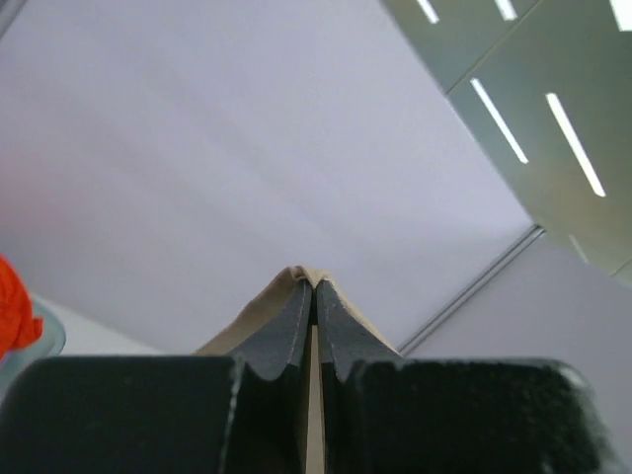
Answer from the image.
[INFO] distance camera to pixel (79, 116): 69.1 centimeters.
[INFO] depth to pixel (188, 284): 92.4 centimeters.
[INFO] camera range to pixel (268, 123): 76.2 centimeters.
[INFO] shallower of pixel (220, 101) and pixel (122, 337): Pixel (220, 101).
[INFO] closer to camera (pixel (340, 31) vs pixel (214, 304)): Pixel (340, 31).
